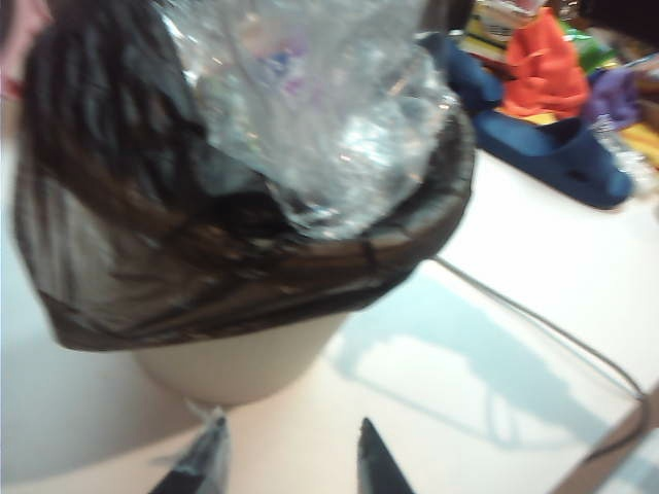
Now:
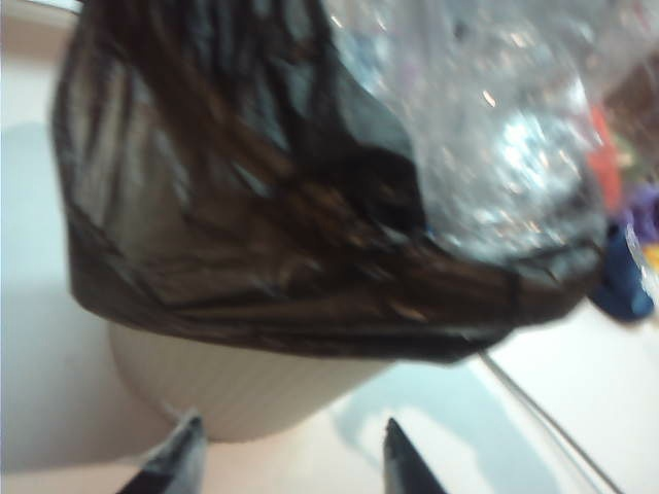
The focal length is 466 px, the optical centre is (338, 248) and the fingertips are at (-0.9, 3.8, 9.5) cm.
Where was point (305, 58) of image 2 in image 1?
[168, 145]
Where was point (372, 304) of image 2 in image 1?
[265, 291]
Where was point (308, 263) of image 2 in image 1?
[205, 280]
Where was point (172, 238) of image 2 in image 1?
[111, 289]
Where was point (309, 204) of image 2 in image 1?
[196, 240]
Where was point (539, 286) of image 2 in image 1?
[391, 243]
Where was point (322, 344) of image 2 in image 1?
[241, 325]
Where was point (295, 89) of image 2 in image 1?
[164, 168]
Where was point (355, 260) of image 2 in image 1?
[236, 270]
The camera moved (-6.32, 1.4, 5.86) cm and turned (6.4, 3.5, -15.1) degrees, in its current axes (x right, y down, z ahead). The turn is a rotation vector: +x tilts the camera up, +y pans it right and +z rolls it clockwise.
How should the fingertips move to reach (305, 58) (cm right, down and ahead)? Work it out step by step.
Match in image 1: (168, 145)
Lens distortion: small
Without the rotation = (168, 145) rotated by (-6.4, -3.5, 15.1) degrees = (166, 152)
Shift in x = 166 - 305 = -139 px
Pixels from centre = 166 - 338 = -172 px
Depth = (focal length · move right - pixels from centre · move ahead) / shift = (466 · (-6.32) - (-172) · 5.86) / (-139) = (-2945.12 - (-1007.92)) / (-139) = -1937.2 / (-139) = 13.9 cm
Right of the camera = (x - centre x) · depth / focal length = (305 - 338) · 13.9 / 466 = -1.0 cm
Down from the camera = (y - centre y) · depth / focal length = (58 - 248) · 13.9 / 466 = -5.7 cm
From the fingertips = (right, down, depth) - fingertips = (-1.0, -5.7, 13.9) - (-0.9, 3.8, 9.5) = (-0.1, -9.5, 4.4) cm
Between the fingers? no
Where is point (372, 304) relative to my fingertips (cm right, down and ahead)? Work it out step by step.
Match in image 1: (265, 291)
Lens distortion: small
Without the rotation = (265, 291) rotated by (-6.4, -3.5, 15.1) degrees = (219, 319)
Shift in x = 219 - 372 = -153 px
Pixels from centre = 219 - 338 = -119 px
Depth = (focal length · move right - pixels from centre · move ahead) / shift = (466 · (-6.32) - (-119) · 5.86) / (-153) = (-2945.12 - (-697.34)) / (-153) = -2247.78 / (-153) = 14.7 cm
Right of the camera = (x - centre x) · depth / focal length = (372 - 338) · 14.7 / 466 = 1.1 cm
Down from the camera = (y - centre y) · depth / focal length = (304 - 248) · 14.7 / 466 = 1.8 cm
From the fingertips = (right, down, depth) - fingertips = (1.1, 1.8, 14.7) - (-0.9, 3.8, 9.5) = (2.0, -2.0, 5.2) cm
Between the fingers? no
